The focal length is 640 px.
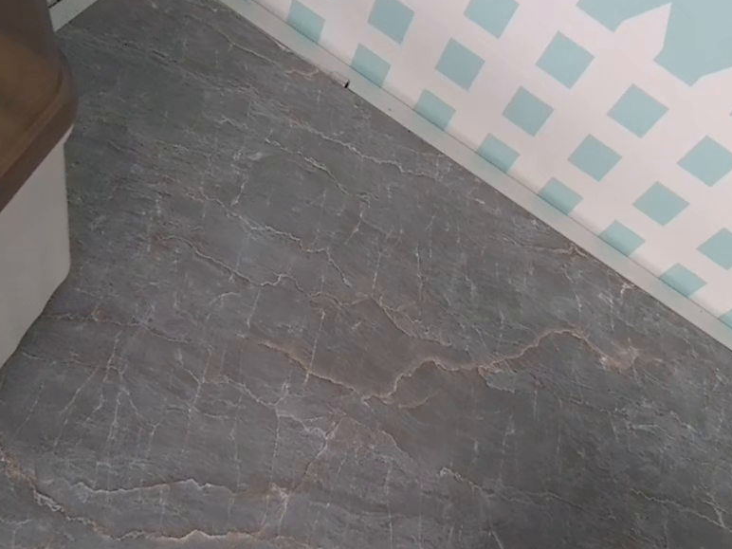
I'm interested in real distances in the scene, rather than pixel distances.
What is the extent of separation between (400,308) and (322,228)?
0.227 feet

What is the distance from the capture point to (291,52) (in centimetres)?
46.7

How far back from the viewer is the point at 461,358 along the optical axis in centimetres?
40.0

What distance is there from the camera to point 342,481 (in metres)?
0.346

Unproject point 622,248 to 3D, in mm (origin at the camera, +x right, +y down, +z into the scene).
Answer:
(213, -21, 509)

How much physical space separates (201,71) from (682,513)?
41.5 cm

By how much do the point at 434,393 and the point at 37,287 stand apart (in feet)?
0.711

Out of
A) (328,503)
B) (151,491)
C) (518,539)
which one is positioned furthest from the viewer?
(518,539)

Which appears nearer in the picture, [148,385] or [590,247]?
[148,385]

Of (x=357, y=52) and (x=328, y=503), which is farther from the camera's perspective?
(x=357, y=52)

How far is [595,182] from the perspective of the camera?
477 millimetres

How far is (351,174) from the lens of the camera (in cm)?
43.3

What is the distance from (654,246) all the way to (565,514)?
0.733 ft

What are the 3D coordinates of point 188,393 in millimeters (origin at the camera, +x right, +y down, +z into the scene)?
(-90, 57, 342)

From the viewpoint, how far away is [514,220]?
1.508ft

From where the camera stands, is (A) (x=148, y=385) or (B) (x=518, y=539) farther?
(B) (x=518, y=539)

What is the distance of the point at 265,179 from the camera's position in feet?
1.346

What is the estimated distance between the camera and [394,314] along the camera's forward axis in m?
0.398

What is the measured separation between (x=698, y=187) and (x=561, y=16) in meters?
0.155

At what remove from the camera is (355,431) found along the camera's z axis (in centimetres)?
35.9

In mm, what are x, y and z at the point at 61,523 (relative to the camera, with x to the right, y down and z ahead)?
(-135, 103, 302)

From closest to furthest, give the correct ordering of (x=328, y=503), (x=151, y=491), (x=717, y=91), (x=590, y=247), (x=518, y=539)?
(x=151, y=491) < (x=328, y=503) < (x=518, y=539) < (x=717, y=91) < (x=590, y=247)

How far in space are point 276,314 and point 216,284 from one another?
3.7 centimetres
